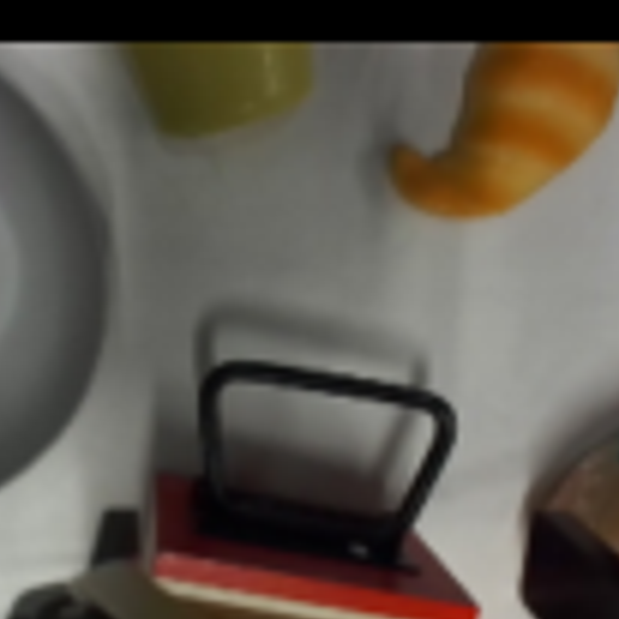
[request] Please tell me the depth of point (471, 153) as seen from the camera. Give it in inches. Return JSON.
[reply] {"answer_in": 12.5}
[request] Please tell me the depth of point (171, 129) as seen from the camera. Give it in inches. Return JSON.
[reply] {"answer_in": 10.8}
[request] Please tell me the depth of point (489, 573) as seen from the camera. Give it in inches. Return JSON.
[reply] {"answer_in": 14.4}
